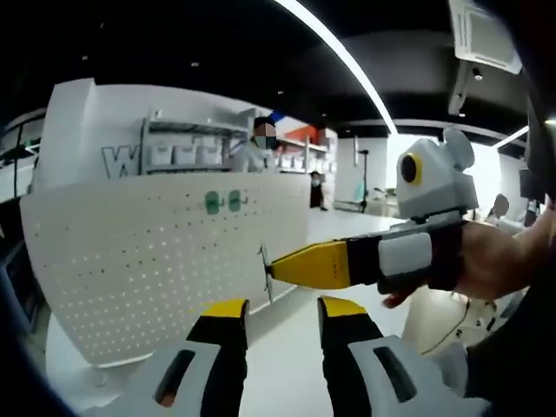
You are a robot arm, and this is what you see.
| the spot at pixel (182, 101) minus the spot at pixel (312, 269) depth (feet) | 7 |
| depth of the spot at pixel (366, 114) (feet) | 13 |
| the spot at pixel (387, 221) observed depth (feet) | 5 |
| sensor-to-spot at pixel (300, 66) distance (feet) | 7 |
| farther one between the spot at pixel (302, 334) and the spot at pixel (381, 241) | spot at pixel (302, 334) |
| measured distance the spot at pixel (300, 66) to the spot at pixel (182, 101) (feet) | 6 |
